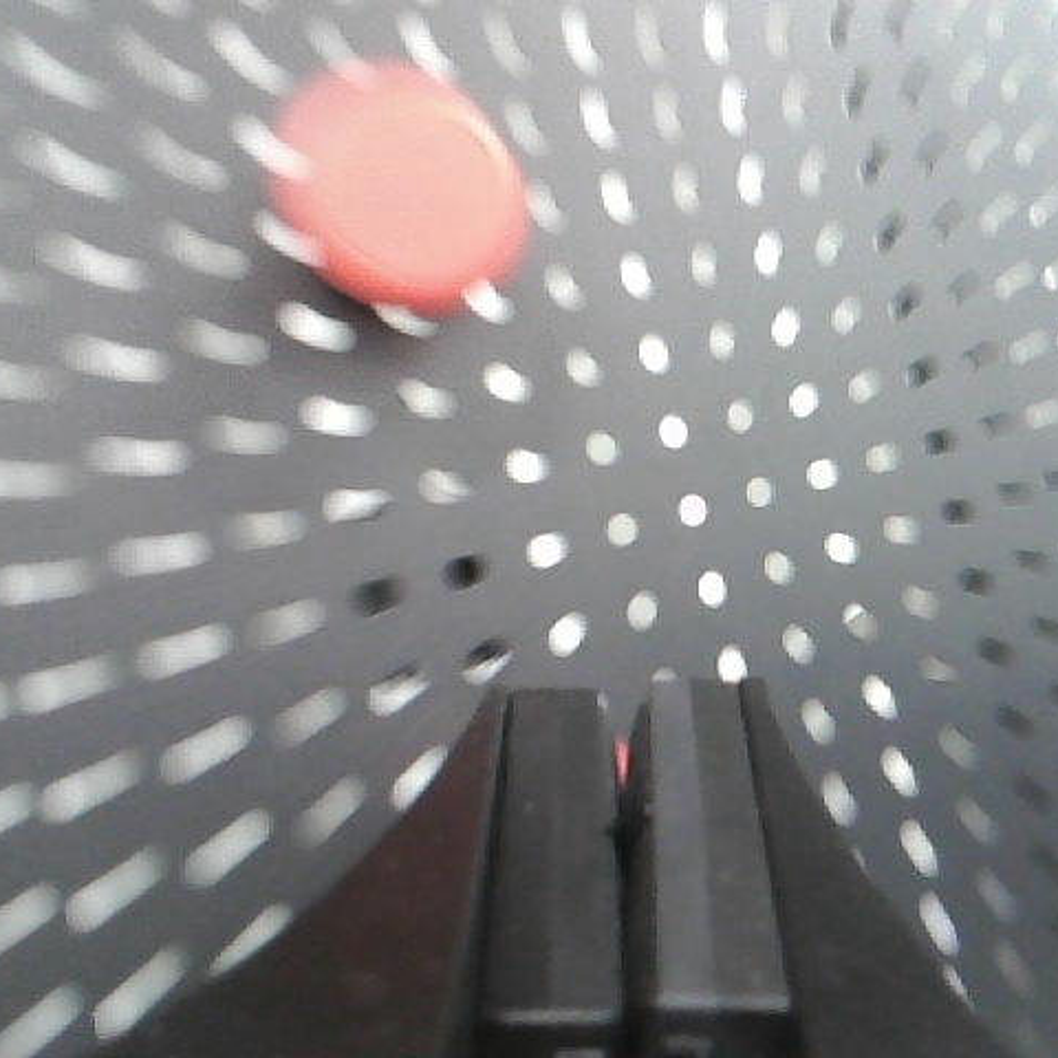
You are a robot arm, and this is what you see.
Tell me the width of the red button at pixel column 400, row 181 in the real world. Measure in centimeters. 3.6 cm
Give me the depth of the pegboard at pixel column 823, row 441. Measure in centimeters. 22.5 cm
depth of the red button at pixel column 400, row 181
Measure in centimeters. 17.0 cm
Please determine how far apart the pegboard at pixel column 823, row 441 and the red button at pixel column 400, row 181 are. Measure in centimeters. 10.2 cm
